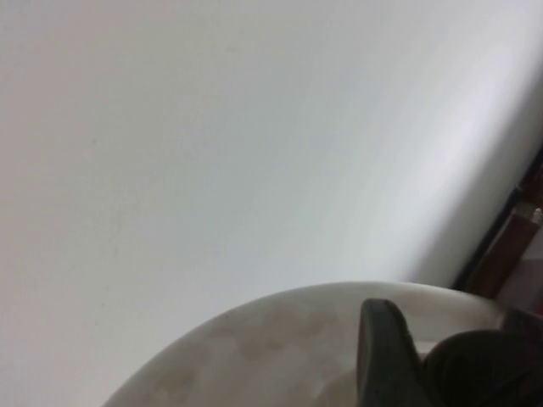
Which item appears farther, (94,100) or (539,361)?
(94,100)

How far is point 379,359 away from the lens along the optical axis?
8.5cm

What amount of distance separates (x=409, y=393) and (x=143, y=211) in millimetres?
417

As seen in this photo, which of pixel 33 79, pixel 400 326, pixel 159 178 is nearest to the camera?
pixel 400 326

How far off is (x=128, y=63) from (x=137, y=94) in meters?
0.027

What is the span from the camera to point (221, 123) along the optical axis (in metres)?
0.478

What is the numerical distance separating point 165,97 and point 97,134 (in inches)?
2.50

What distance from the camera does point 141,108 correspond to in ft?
1.334

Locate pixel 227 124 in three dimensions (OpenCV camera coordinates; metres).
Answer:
(-0.038, -0.082, 0.484)

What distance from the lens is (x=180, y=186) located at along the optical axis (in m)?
0.485

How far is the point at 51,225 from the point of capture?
0.409 metres

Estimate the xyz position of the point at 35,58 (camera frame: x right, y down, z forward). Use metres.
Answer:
(-0.148, -0.097, 0.329)

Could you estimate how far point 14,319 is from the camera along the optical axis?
1.434ft

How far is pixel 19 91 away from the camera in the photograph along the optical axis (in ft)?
1.092

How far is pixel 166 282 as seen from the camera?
21.73 inches

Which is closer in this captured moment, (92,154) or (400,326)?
(400,326)

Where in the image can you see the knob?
(479, 373)

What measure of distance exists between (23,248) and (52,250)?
0.083ft
